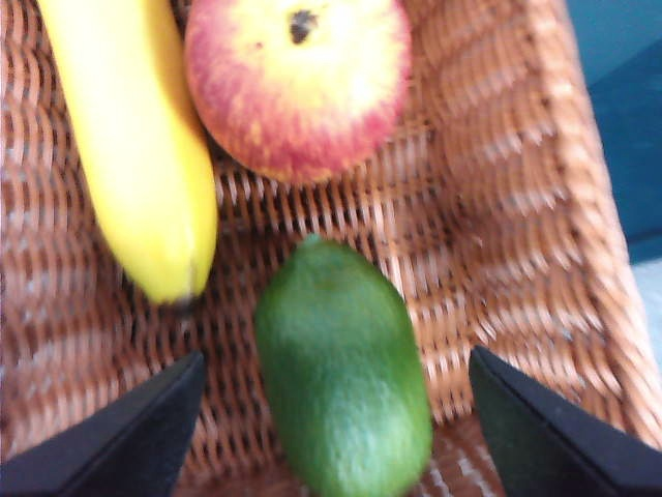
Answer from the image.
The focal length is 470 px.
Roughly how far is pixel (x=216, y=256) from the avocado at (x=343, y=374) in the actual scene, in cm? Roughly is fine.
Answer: Straight line: 8 centimeters.
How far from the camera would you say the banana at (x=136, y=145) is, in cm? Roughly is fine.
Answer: It's roughly 15 centimeters from the lens.
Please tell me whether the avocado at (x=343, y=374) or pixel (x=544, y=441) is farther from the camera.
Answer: The avocado at (x=343, y=374) lies farther out.
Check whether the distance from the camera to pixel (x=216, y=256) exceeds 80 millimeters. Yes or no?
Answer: Yes
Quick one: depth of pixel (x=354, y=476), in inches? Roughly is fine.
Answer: Somewhere near 5 inches.
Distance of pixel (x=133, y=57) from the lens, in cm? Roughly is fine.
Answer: About 15 centimeters.
